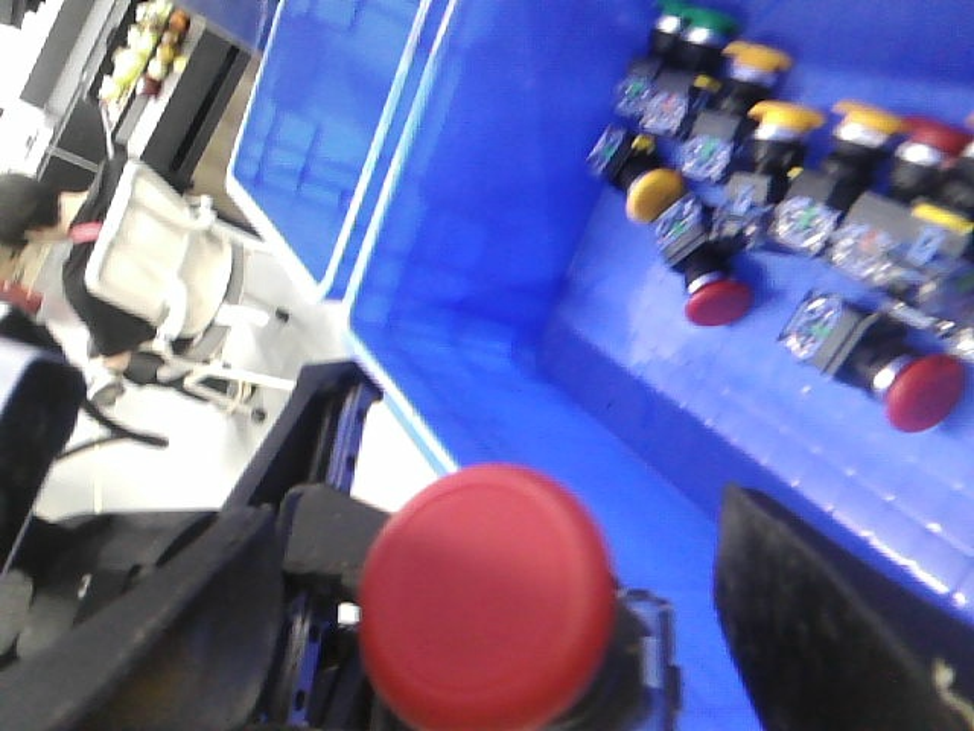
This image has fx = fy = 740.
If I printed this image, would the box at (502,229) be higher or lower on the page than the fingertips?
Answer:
The box at (502,229) is higher in the image.
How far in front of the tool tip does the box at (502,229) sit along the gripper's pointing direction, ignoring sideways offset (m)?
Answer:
Close to 0.419m.
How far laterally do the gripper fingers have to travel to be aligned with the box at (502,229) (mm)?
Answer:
For the box at (502,229): 12mm right.
